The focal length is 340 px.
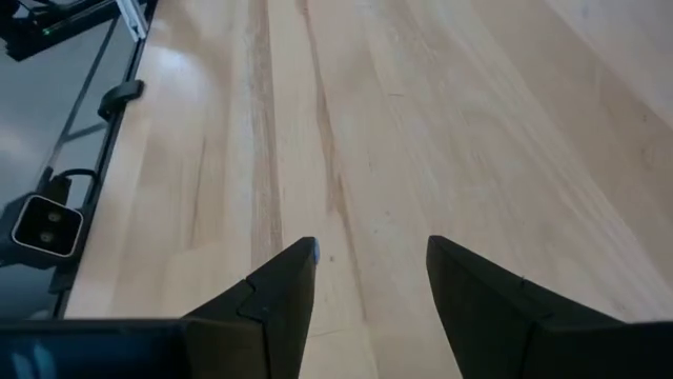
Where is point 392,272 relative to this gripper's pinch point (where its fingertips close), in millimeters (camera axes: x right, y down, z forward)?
(21, 28, 88)

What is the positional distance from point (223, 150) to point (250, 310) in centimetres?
26.1

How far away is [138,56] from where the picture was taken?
1.505ft

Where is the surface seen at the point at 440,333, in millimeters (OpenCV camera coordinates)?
(52, 72, 173)

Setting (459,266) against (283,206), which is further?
(283,206)

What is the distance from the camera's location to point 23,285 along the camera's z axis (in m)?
0.293

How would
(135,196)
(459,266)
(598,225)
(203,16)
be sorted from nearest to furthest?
1. (459,266)
2. (598,225)
3. (135,196)
4. (203,16)

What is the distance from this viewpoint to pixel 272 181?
0.861ft

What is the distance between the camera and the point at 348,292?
0.199 metres

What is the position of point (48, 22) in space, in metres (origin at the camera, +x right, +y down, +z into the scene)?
(-0.493, -0.289, 0.574)

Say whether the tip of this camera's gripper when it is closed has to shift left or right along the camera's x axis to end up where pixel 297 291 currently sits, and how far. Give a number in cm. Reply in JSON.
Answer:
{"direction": "left", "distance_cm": 2.0}

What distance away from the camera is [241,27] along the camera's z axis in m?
0.403

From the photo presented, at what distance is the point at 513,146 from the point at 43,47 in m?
0.754

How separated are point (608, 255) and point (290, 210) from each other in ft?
0.607

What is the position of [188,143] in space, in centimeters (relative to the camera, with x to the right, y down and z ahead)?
(-14.2, -4.6, 32.1)

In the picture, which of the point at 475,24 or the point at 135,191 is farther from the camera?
the point at 135,191

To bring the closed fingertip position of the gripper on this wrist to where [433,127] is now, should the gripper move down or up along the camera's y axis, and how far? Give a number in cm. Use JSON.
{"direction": "up", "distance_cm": 6.4}

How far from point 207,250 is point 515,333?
0.745 ft

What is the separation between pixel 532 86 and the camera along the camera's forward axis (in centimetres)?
23.0

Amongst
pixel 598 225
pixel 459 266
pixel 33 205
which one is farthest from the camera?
pixel 33 205

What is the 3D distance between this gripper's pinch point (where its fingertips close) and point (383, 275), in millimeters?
94

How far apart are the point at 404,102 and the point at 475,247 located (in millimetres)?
125

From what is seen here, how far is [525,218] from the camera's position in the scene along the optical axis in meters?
0.188

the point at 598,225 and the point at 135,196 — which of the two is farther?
the point at 135,196

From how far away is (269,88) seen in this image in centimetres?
32.3

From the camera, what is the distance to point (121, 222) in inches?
11.57

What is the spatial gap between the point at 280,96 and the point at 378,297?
20.5 centimetres
